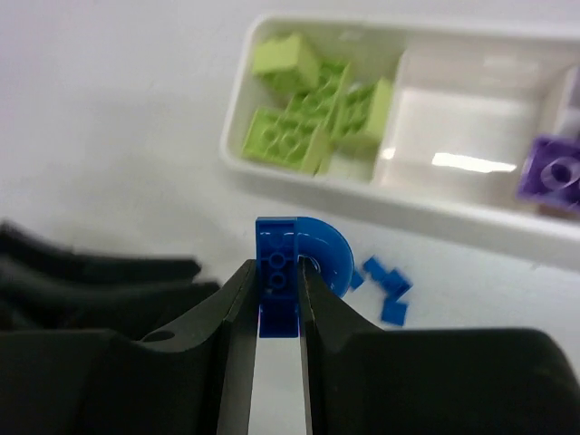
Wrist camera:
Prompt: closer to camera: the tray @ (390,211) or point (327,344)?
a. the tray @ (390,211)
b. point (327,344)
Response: b

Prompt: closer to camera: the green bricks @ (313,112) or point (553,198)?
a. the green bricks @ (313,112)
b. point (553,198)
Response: b

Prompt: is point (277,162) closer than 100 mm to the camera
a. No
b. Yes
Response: a

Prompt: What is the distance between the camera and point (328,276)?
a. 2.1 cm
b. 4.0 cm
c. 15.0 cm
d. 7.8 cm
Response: c

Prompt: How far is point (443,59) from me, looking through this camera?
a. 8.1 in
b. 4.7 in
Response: a

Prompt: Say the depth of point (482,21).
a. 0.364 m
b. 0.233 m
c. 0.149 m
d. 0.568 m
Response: b

